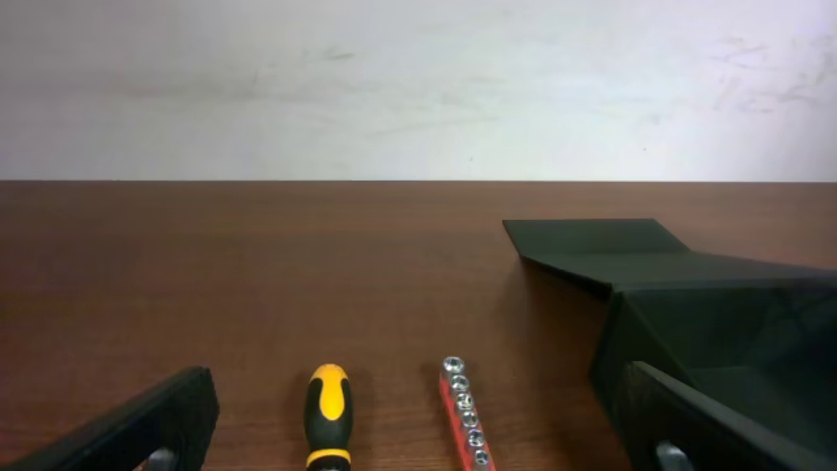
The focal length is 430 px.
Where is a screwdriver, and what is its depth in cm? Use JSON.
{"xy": [327, 418], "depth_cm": 24.6}
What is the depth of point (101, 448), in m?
0.062
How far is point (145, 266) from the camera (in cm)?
41.4
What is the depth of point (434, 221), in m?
0.519
